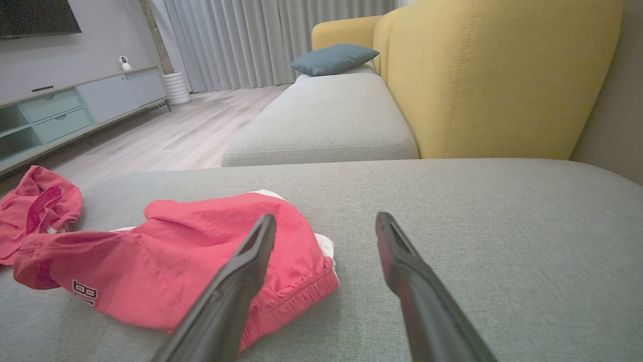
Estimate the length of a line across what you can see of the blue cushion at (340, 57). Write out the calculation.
Actual span: about 52.7 cm
Edges: (296, 70), (372, 49)
Span in the image = sqrt((372 - 296)^2 + (70 - 49)^2) = 79 px
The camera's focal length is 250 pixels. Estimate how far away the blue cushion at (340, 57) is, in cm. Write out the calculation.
Depth = focal length * actual span / span in the image = 250 * 52.7 / 79 = 166.8 cm
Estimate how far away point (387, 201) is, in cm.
33.9
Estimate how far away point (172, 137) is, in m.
2.011
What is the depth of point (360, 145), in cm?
63.6
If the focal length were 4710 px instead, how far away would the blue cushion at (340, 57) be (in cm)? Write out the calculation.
Depth = focal length * actual span / span in the image = 4710 * 52.7 / 79 = 3142.0 cm
